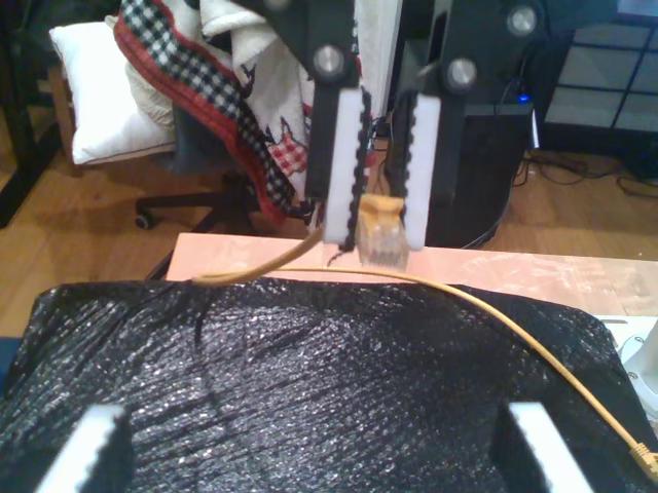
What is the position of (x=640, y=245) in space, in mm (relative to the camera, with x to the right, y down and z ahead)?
(944, -16, 1927)

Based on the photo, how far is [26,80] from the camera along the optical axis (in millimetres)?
1973

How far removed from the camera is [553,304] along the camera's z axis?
57.6cm

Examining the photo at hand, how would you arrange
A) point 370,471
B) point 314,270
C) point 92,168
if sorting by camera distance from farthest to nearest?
point 92,168, point 314,270, point 370,471

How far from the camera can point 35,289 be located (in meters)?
1.558

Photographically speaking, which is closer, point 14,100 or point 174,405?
point 174,405

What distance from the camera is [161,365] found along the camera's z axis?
0.479m

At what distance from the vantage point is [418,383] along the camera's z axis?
1.601 ft

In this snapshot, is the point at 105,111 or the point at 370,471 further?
the point at 105,111

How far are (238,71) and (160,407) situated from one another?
724mm

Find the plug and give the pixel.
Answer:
(382, 231)

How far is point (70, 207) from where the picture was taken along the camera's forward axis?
5.929 ft

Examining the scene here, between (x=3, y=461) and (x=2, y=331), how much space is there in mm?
1171

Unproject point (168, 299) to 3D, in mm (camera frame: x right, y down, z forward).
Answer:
(-136, 41, 529)

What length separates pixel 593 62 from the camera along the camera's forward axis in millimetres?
2063

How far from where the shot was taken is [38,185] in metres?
1.867

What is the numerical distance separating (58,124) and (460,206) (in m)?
1.308

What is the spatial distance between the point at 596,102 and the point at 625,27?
0.857 feet
